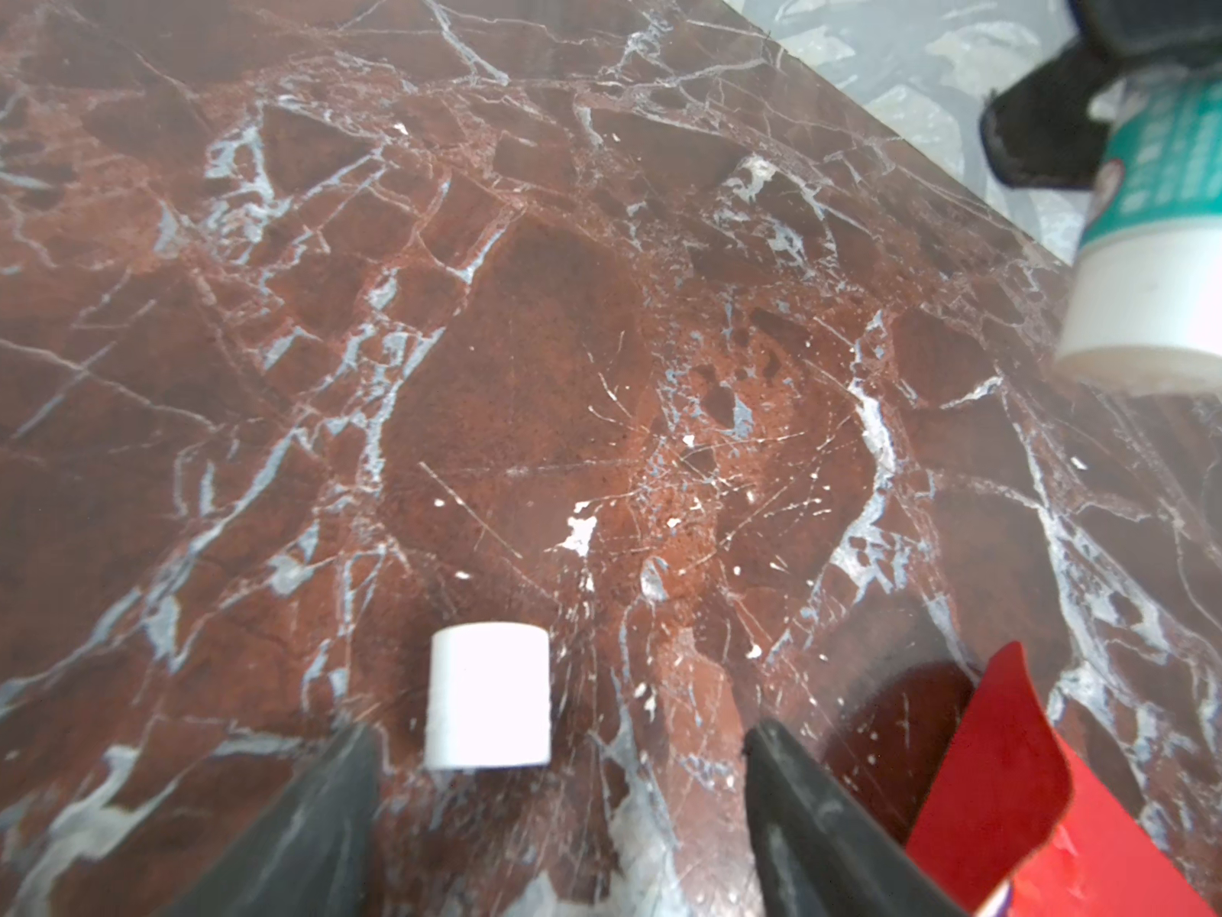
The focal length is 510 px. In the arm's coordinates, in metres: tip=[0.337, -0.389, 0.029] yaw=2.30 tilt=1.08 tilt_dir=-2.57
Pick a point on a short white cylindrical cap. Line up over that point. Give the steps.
Short white cylindrical cap: pixel (486, 698)
Spot straight below the gripper: (555, 750)
Offset right in the picture ≈ -0.015 m
Offset up in the picture ≈ 0.006 m
Picture right, in the arm's axes = (cos(yaw), sin(yaw)) = (cos(2.30), sin(2.30)) = (-0.666, 0.746)
Picture up, in the arm's axes = (-sin(yaw), cos(yaw)) = (-0.746, -0.666)
Move = offset right × picture right + offset up × picture up = -0.015 × (-0.666, 0.746) + 0.006 × (-0.746, -0.666) = (0.006, -0.015) m
New position = tip + move = (0.337, -0.389) + (0.006, -0.015) = (0.343, -0.404) m
Distance to move = √(0.006² + (-0.015)²) = 0.016 m
Lined up before the move (within 0.02 m)? 0.016 < 0.02, so yes
